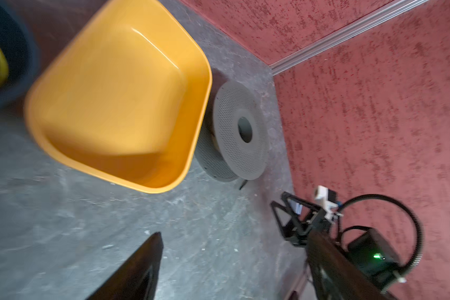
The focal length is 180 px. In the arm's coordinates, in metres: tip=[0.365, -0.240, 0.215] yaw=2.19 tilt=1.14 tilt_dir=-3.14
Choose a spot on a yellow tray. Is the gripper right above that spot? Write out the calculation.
Yellow tray: pixel (115, 105)
Spot straight below the gripper: (96, 228)
Error right in the image ≈ -0.012 m (measured parallel to the ground, though from here the point appears right of the landing spot)
Error up in the image ≈ 0.146 m
Image right, in the arm's axes = (cos(yaw), sin(yaw)) = (cos(2.19), sin(2.19)) = (-0.580, 0.814)
Image up, in the arm's axes = (-sin(yaw), cos(yaw)) = (-0.814, -0.580)
Move = error right × image right + error up × image up = -0.012 × (-0.580, 0.814) + 0.146 × (-0.814, -0.580) = (-0.112, -0.094) m
Target = tip + move = (0.365, -0.240) + (-0.112, -0.094) = (0.253, -0.334) m
Length of the move = √((-0.112)² + (-0.094)²) = 0.146 m
Lined up (within 0.02 m)? 0.146 ≥ 0.02, so no
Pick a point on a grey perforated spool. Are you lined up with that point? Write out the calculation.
Grey perforated spool: pixel (244, 144)
Spot straight below the gripper: (96, 228)
Error right in the image ≈ 0.211 m
Error up in the image ≈ 0.142 m
Image right, in the arm's axes = (cos(yaw), sin(yaw)) = (cos(2.19), sin(2.19)) = (-0.580, 0.814)
Image up, in the arm's axes = (-sin(yaw), cos(yaw)) = (-0.814, -0.580)
Move = error right × image right + error up × image up = 0.211 × (-0.580, 0.814) + 0.142 × (-0.814, -0.580) = (-0.238, 0.089) m
Target = tip + move = (0.365, -0.240) + (-0.238, 0.089) = (0.127, -0.151) m
Length of the move = √((-0.238)² + 0.089²) = 0.254 m
Lined up (within 0.02 m)? 0.254 ≥ 0.02, so no
